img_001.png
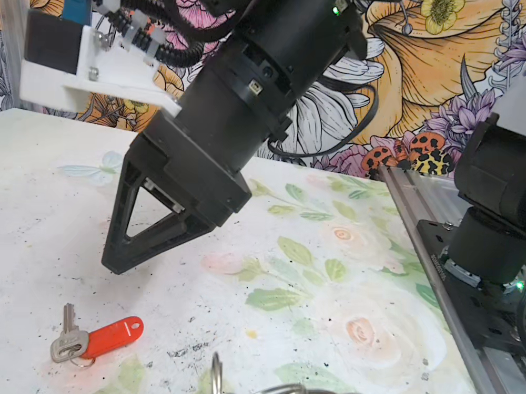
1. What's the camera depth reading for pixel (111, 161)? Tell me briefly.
The camera depth at pixel (111, 161) is 0.513 m.
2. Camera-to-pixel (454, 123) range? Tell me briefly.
The range from the camera to pixel (454, 123) is 0.654 m.
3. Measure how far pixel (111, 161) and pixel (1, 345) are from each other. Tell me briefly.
The Euclidean distance from pixel (111, 161) to pixel (1, 345) measures 0.329 m.
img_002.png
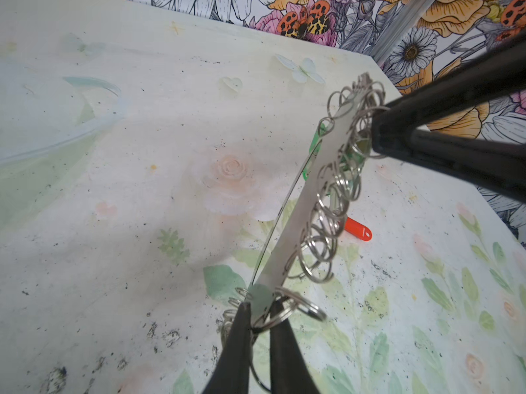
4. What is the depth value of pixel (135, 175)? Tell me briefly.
The picture puts pixel (135, 175) at a depth of 0.223 m.
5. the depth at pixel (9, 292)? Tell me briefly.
In camera coordinates, pixel (9, 292) has a depth of 0.153 m.
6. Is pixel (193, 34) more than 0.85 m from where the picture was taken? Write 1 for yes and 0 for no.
0
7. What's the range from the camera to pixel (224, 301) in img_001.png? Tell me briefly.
The depth of pixel (224, 301) in img_001.png is 0.307 m.
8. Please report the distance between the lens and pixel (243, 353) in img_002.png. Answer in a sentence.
In camera coordinates, pixel (243, 353) in img_002.png has a depth of 0.069 m.
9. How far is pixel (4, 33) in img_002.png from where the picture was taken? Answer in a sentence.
In camera coordinates, pixel (4, 33) in img_002.png has a depth of 0.239 m.
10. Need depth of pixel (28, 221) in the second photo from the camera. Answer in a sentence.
The picture puts pixel (28, 221) in the second photo at a depth of 0.174 m.
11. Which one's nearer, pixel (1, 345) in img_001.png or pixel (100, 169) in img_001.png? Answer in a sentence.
Checking pixel (1, 345) in img_001.png against pixel (100, 169) in img_001.png, the one with less depth is pixel (1, 345) in img_001.png.
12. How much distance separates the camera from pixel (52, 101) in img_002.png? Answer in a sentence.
The z-distance from the camera to pixel (52, 101) in img_002.png is 0.225 m.
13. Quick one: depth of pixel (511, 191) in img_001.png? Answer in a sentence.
The picture puts pixel (511, 191) in img_001.png at a depth of 0.332 m.
